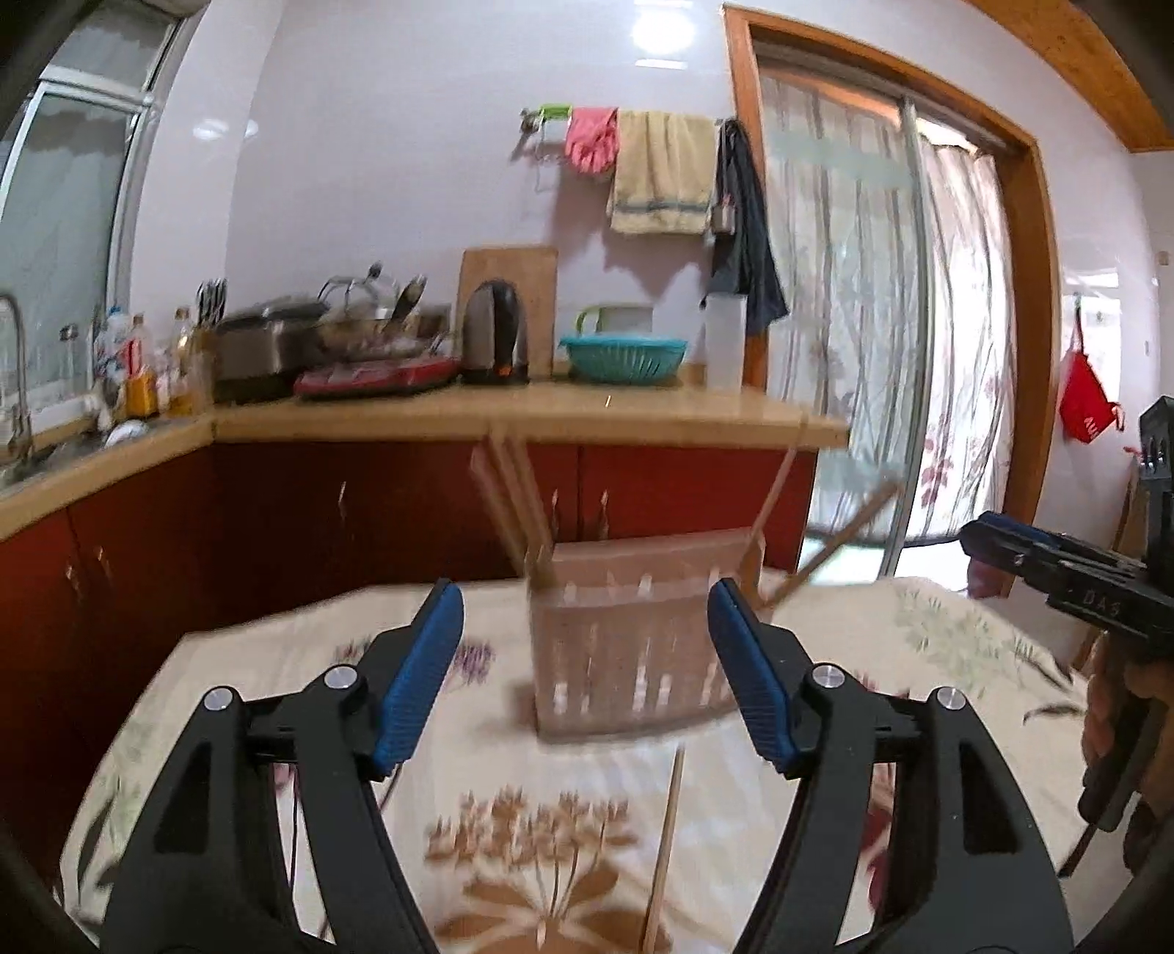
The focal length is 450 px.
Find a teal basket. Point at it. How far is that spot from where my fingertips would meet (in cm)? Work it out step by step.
Where the fingertips would meet: pixel (585, 591), depth ~ 13.1 cm
Teal basket: pixel (605, 359), depth ~ 91.2 cm
Ahead = object depth - fingertip depth = 91.2 - 13.1 = 78.1 cm
Right of the fingertips ~ 4.0 cm
Down from the fingertips ~ -27.0 cm
Straight-line distance = sqrt(ahead**2 + right**2 + down**2) = sqrt(78.1**2 + 4.0**2 + (-27.0)**2) = 82.7 cm
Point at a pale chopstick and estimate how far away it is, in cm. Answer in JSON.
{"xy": [886, 492], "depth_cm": 25.4}
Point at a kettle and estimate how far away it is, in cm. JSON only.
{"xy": [495, 316], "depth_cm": 86.3}
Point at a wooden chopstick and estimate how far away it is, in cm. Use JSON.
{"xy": [503, 518], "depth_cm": 23.3}
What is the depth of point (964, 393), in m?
1.236
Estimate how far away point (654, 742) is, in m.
0.307
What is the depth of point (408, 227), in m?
1.066
